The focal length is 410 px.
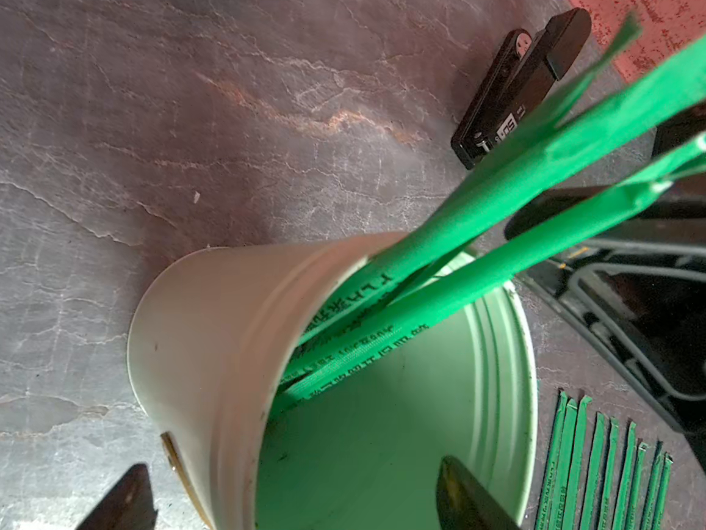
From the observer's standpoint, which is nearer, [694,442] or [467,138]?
[694,442]

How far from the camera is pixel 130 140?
202mm

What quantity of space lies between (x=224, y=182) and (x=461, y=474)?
194 mm

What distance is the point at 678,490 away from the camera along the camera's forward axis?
0.649m

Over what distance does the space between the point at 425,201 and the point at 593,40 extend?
0.338 metres

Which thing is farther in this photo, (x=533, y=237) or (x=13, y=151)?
(x=13, y=151)

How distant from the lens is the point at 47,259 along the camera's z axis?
180mm

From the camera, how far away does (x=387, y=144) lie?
0.315 meters

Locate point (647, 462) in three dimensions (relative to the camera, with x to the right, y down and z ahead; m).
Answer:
(0.365, 0.232, 0.591)

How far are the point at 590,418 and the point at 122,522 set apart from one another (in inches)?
20.99

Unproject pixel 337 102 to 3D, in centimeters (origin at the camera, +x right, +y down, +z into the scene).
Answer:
(-1.3, -10.6, 28.5)

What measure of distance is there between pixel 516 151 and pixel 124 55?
20.8cm

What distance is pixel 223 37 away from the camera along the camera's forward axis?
0.233 meters

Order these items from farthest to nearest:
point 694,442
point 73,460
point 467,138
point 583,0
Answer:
point 583,0
point 467,138
point 73,460
point 694,442

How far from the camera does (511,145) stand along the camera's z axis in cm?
8.3

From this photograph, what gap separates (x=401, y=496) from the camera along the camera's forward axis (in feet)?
0.519

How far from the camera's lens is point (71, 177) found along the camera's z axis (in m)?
0.185

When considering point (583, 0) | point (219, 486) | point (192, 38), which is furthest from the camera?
point (583, 0)

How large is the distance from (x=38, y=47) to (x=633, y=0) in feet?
1.902

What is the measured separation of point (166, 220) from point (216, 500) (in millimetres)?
160

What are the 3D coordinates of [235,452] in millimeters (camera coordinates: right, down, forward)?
(-26, 37, 87)

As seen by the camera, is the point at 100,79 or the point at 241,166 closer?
the point at 100,79

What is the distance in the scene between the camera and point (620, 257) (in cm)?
10.8
